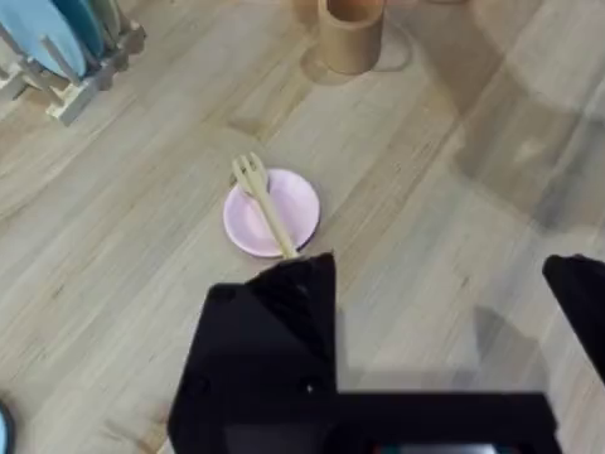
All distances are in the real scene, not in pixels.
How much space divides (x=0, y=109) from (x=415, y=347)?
44.3 cm

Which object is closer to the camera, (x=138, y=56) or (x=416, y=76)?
(x=416, y=76)

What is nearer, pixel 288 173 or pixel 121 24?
pixel 288 173

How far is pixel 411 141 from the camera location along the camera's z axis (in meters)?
0.409

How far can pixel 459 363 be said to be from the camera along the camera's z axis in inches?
12.99

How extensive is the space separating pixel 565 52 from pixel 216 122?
1.134 feet

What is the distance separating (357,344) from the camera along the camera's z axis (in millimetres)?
343

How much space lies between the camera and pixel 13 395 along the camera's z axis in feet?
1.160

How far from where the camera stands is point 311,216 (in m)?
0.379

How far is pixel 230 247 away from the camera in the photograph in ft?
1.260

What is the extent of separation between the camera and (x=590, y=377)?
317mm

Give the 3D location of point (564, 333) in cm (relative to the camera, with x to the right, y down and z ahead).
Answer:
(19.7, 8.0, 33.1)

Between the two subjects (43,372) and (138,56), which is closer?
(43,372)

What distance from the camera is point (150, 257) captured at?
38.7 centimetres

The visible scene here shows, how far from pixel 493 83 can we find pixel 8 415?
1.594 feet

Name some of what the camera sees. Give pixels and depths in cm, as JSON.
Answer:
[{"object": "pink plate", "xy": [296, 204], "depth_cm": 38.7}, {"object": "fork", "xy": [262, 203], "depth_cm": 37.9}]

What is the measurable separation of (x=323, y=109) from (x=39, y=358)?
311 mm

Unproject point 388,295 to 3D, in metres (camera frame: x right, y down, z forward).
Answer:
(0.068, 0.054, 0.355)
